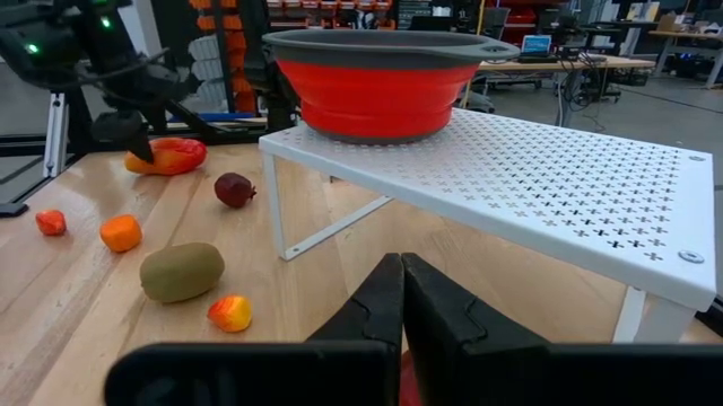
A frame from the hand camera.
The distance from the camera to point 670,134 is 3.1 meters.
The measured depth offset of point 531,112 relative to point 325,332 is 3.6 meters.
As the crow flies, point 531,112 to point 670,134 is 1.1 meters.
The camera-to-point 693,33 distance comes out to 4.2 meters.
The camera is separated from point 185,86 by 0.6 meters.
